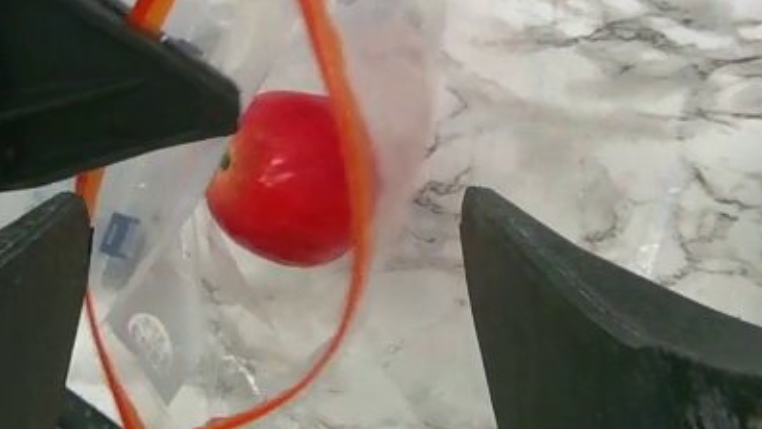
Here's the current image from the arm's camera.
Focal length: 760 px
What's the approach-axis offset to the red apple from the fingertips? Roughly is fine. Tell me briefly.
10 cm.
